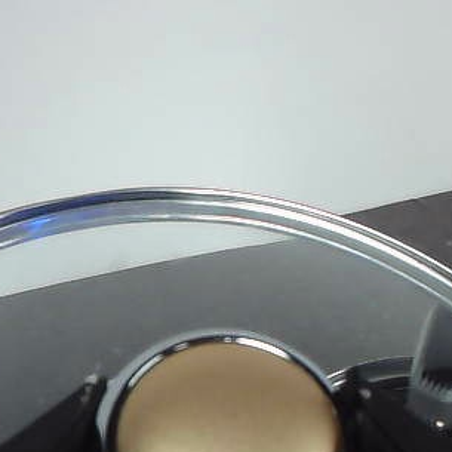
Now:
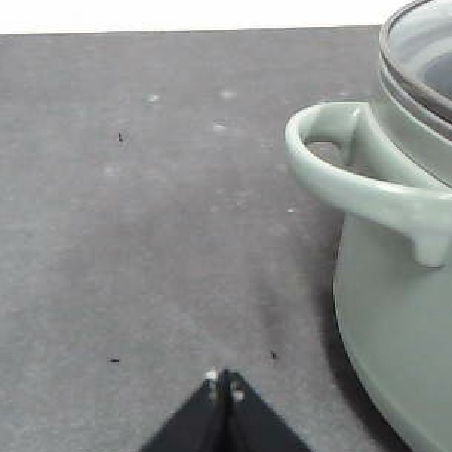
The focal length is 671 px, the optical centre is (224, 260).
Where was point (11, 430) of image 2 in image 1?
out of view
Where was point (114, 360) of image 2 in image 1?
out of view
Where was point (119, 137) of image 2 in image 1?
hidden
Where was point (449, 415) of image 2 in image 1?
out of view
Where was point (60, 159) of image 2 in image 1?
out of view
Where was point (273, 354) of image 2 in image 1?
out of view
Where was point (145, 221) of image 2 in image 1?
out of view
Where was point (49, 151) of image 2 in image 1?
out of view
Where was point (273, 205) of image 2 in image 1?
out of view
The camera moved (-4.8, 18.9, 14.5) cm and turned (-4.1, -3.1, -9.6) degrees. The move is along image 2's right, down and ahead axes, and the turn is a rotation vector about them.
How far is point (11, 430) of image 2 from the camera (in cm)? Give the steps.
Same point in image 1: out of view, so can't triangulate
Estimated depth ~ 27.7 cm
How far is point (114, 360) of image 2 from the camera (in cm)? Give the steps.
Same point in image 1: out of view, so can't triangulate
Estimated depth ~ 31.1 cm
